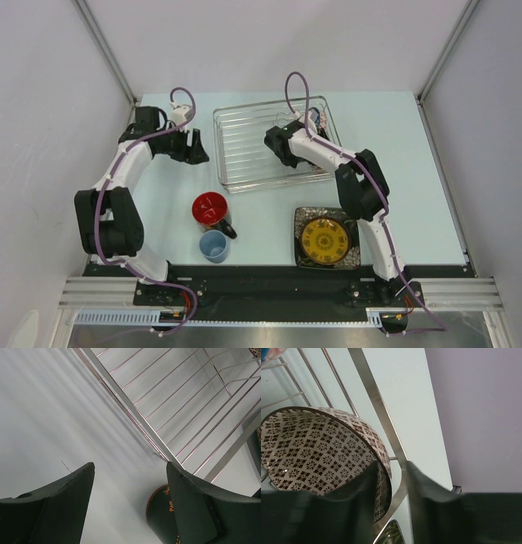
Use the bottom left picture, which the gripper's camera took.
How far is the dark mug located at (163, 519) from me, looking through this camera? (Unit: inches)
Approximately 9.3 inches
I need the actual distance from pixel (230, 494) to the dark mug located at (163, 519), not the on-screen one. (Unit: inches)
Approximately 7.3 inches
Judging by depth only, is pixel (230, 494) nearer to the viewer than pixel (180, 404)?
Yes
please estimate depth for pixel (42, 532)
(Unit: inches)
Approximately 2.6 inches
